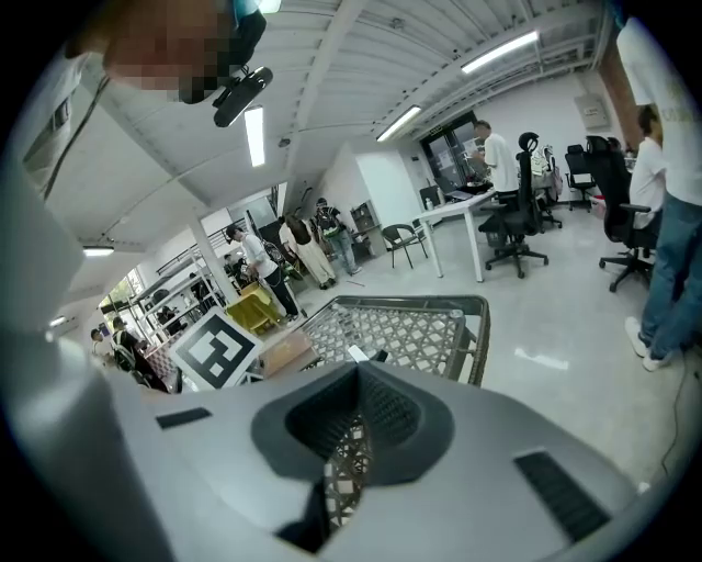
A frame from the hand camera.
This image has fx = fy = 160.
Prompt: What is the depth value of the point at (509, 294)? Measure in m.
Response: 1.08 m

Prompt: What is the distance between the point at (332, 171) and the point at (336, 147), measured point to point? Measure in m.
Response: 0.77 m

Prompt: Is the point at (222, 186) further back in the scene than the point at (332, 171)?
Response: no

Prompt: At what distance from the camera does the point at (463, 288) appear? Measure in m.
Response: 1.47 m

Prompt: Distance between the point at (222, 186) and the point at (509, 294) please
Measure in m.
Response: 4.83 m

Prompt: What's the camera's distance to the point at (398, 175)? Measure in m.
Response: 3.87 m

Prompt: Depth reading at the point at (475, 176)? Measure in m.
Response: 1.88 m

